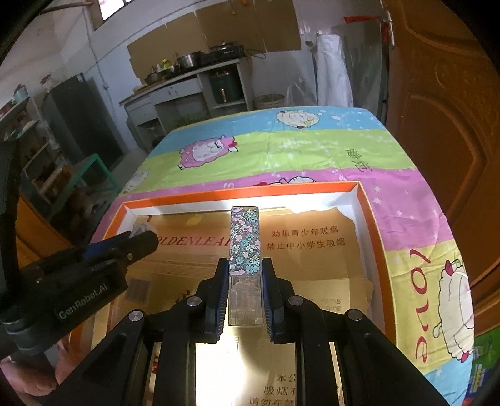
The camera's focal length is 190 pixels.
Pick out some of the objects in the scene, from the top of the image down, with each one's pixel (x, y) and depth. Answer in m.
black gas stove: [224, 52], 1.021 m
metal cooking pot: [192, 60], 1.156 m
metal cooking pot: [154, 77], 1.238 m
white plastic sheet: [334, 88], 0.927 m
white kitchen counter: [148, 89], 1.236 m
brown cardboard panel: [311, 245], 0.169 m
brown cardboard panel: [192, 245], 0.200 m

